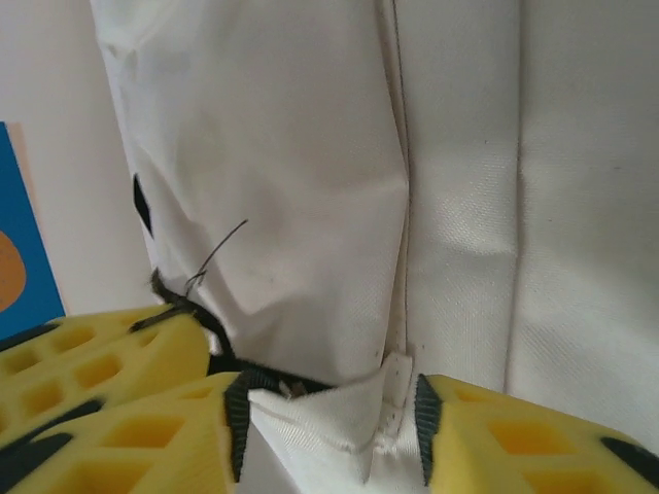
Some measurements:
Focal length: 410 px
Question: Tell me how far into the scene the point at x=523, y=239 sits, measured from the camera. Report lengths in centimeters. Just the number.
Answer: 10.9

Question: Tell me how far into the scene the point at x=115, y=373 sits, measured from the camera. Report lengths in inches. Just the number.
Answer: 4.1

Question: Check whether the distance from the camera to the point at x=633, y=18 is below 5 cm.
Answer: No

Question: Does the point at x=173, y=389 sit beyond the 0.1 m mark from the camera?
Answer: No

